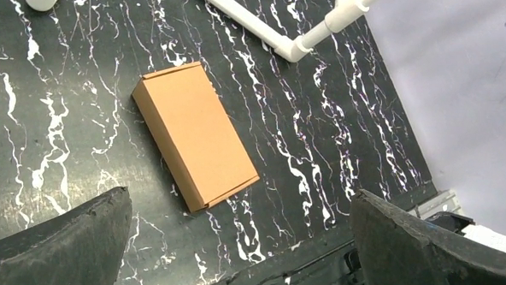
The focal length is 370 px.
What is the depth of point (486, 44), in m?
0.72
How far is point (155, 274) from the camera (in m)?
0.45
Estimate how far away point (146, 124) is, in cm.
49.6
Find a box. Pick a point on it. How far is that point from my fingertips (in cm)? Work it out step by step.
Where the fingertips would meet: pixel (239, 194), depth ≈ 14.9 cm
Box: pixel (205, 156), depth ≈ 47.1 cm
Ahead = object depth - fingertip depth = 47.1 - 14.9 = 32.2 cm
Right of the fingertips ≈ -4.8 cm
Down from the fingertips ≈ -1.1 cm
Straight-line distance = √(ahead² + right² + down²) = √(32.2² + (-4.8)² + (-1.1)²) = 32.6 cm
